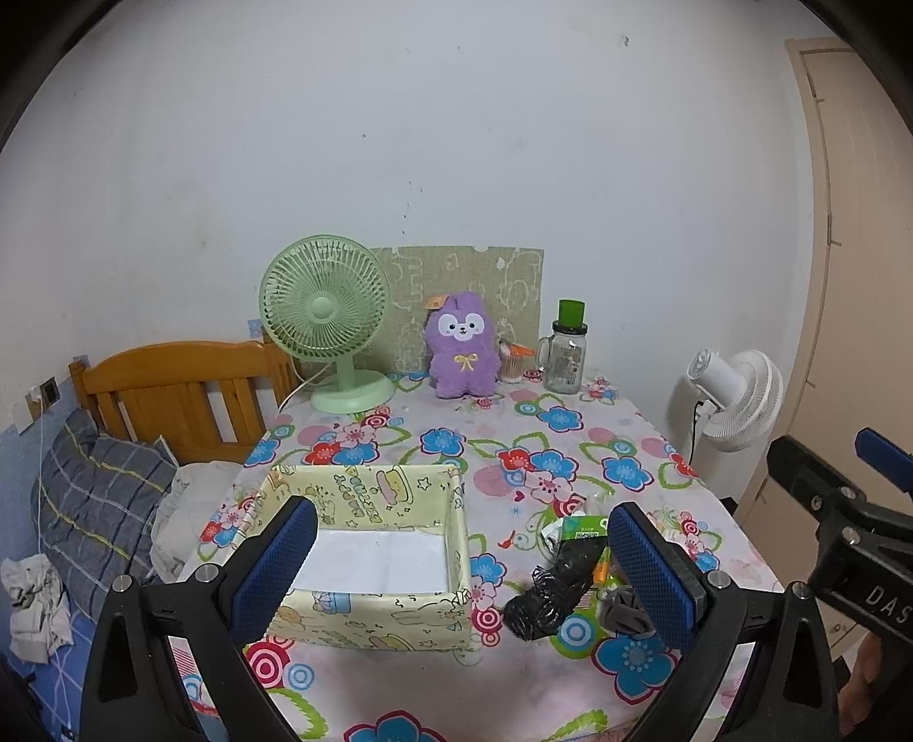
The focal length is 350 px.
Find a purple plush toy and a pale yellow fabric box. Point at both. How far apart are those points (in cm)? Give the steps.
Purple plush toy: at (457, 331), depth ≈ 67.2 cm
Pale yellow fabric box: at (353, 498), depth ≈ 34.0 cm
Gap in the image plane ≈ 25.6 cm
Depth gap = 67.2 − 34.0 = 33.2 cm
Straight-line distance = √(gap in the image plane² + depth gap²) = √(25.6² + 33.2²) = 41.9 cm
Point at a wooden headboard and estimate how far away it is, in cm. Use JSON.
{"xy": [160, 382], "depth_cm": 69.9}
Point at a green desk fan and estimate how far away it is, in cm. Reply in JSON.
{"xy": [324, 292], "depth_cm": 48.9}
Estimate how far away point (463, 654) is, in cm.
24.5
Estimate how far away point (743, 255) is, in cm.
71.3
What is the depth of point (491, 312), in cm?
76.0
